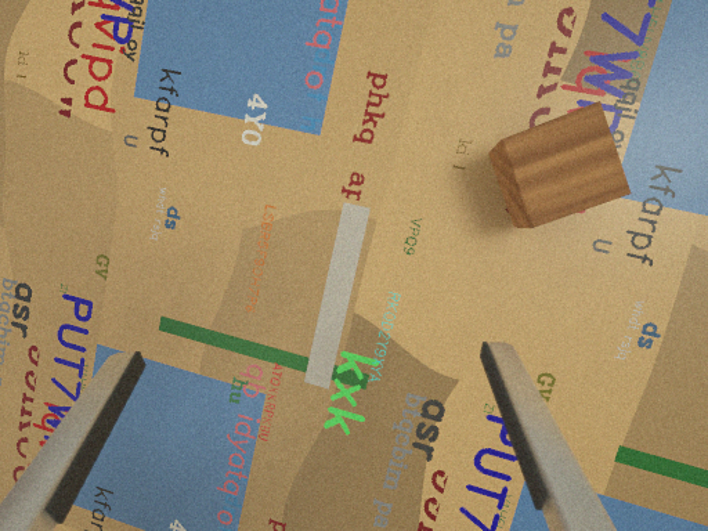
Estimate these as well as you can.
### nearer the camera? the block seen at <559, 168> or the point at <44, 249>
The block seen at <559, 168>

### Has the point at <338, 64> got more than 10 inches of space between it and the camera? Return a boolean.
False

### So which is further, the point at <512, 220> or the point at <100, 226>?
The point at <100, 226>

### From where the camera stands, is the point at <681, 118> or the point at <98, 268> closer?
The point at <681, 118>

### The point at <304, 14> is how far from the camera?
Around 6.5 inches

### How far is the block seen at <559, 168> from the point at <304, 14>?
Around 4.6 inches

